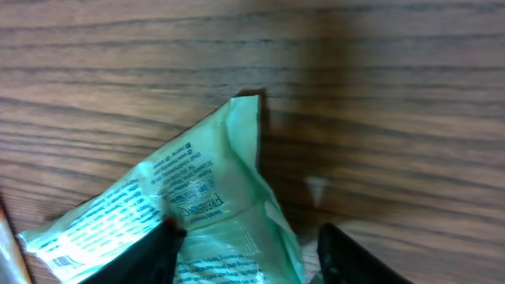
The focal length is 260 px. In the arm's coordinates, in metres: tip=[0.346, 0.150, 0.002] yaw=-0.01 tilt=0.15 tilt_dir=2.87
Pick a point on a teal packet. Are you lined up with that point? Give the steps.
Teal packet: at (197, 184)
Spot straight below the gripper: (249, 234)
Error right in the picture ≈ -0.017 m
Error up in the picture ≈ 0.023 m
Picture right, in the arm's axes = (cos(yaw), sin(yaw)) = (cos(-0.01), sin(-0.01)) = (1.000, -0.010)
Picture up, in the arm's axes = (-sin(yaw), cos(yaw)) = (0.010, 1.000)
Move = error right × picture right + error up × picture up = -0.017 × (1.000, -0.010) + 0.023 × (0.010, 1.000) = (-0.017, 0.023) m
Target = tip + move = (0.346, 0.150) + (-0.017, 0.023) = (0.329, 0.173) m
Length of the move = √((-0.017)² + 0.023²) = 0.029 m
Lined up (within 0.02 m)? 0.029 ≥ 0.02, so no
